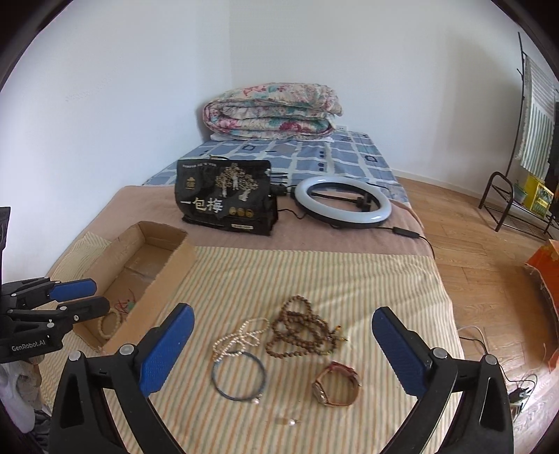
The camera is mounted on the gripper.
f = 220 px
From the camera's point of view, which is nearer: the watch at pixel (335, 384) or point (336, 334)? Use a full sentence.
The watch at pixel (335, 384) and point (336, 334) differ in depth, and the closer of them is the watch at pixel (335, 384).
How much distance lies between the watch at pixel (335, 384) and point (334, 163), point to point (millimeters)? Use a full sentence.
The distance separating the watch at pixel (335, 384) and point (334, 163) is roughly 776 mm.
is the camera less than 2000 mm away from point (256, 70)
yep
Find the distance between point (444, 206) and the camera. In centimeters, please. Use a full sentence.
From the lens, point (444, 206) is about 120.4 cm away.
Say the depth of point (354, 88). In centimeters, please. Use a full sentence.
From the viewpoint of this photo, point (354, 88) is 117.0 cm away.
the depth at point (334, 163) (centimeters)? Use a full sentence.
From the lens, point (334, 163) is about 80.1 cm away.
